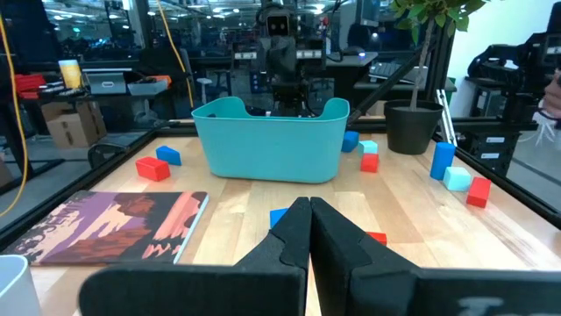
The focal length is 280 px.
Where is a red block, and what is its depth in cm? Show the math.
Pixel: (152, 168)
Opposite edges: (152, 157), (152, 180)
Size in the image = 180 − 157 = 23 px
Real size ≈ 4.6 cm
Depth = focal length × real size ÷ size in the image = 280 × 4.6 ÷ 23 = 56.0 cm
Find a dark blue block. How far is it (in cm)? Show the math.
Pixel: (444, 150)
Opposite edges: (437, 179), (447, 143)
Size in the image = √((447 − 437)² + (179 − 143)²) = 37 px
Real size ≈ 6.9 cm
Depth = focal length × real size ÷ size in the image = 280 × 6.9 ÷ 37 = 52.2 cm
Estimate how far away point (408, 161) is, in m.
0.602
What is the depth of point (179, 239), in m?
0.365
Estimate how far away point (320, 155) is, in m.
0.472
